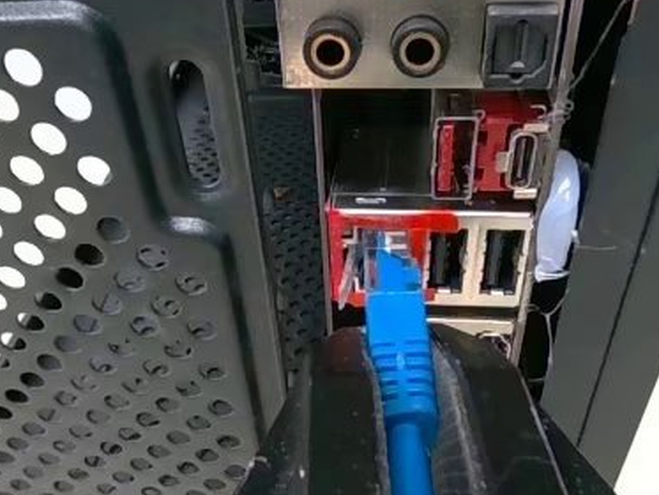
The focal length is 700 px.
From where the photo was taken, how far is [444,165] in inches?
4.40

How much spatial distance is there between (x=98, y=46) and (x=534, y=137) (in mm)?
64

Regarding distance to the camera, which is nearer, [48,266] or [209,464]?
[48,266]

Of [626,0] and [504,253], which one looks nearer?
[626,0]

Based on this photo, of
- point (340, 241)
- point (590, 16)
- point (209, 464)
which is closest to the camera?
point (590, 16)

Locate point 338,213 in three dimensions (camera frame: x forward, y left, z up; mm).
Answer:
(119, -2, 6)

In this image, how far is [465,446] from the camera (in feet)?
0.22

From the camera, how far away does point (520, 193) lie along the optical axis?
11.1 cm

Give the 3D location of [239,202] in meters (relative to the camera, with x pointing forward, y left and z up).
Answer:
(0.111, 0.014, 0.007)

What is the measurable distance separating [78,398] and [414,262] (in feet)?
0.25

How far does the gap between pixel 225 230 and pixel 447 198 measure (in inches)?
1.45

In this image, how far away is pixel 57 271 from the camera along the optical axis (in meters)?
0.12

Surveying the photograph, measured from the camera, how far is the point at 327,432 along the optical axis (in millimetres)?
68

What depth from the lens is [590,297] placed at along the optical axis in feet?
0.38

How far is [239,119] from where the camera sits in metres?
0.10

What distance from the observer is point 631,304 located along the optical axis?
0.382 feet

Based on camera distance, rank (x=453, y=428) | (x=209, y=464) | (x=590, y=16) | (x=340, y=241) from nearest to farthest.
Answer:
(x=453, y=428) < (x=590, y=16) < (x=340, y=241) < (x=209, y=464)

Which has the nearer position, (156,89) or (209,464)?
(156,89)

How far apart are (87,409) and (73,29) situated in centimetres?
8.2

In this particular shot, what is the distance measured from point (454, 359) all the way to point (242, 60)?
0.05 meters

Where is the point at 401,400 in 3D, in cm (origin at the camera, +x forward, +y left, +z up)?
(8.3, -0.9, -1.8)

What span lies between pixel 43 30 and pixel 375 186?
0.188 ft

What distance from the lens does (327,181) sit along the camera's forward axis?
0.12 meters
